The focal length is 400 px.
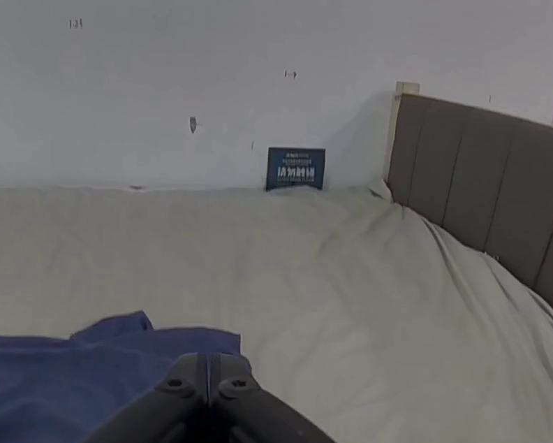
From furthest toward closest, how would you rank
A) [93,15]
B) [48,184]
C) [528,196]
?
[48,184], [93,15], [528,196]

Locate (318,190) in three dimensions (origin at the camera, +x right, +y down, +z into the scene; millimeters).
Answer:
(123, -90, 1165)

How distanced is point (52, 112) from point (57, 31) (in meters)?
0.232

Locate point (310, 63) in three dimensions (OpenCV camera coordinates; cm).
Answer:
(10.6, -45.0, 108.0)

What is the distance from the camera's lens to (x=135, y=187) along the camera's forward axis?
1105 mm

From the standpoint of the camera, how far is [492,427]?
1.238 ft

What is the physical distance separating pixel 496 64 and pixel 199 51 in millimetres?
1022

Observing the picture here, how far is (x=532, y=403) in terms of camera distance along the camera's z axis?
39.7cm

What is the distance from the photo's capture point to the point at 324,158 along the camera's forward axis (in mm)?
1196

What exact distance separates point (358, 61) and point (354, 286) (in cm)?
74.7

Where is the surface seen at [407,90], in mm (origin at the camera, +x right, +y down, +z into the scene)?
(389, -369, 1080)

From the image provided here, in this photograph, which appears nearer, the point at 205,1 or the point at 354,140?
the point at 205,1

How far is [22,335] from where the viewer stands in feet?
1.427

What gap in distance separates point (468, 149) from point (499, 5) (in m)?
0.785

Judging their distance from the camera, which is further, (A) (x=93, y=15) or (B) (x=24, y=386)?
(A) (x=93, y=15)

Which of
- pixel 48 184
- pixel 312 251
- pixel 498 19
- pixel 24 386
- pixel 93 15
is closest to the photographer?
pixel 24 386

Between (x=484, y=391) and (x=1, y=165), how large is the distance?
1.269m

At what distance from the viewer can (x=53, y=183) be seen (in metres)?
1.044

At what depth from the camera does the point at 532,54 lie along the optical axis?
122.1cm

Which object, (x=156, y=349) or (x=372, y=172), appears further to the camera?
(x=372, y=172)

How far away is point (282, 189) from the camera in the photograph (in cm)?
119.9

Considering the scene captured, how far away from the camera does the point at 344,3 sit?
1033mm

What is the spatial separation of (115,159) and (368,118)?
0.769 m
